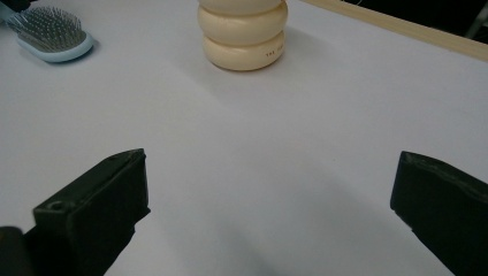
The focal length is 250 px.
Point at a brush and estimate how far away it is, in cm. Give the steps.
Location: (51, 29)
Edges: (25, 49), (75, 16)
Span in the image = sqrt((75 - 25)^2 + (49 - 16)^2) = 60 px
Physical span: about 8.1 cm
Depth = focal length * physical span / span in the image = 250 * 8.1 / 60 = 33.8 cm
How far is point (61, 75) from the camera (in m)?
0.31
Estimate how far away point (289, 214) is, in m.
0.18
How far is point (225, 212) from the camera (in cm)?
18.5
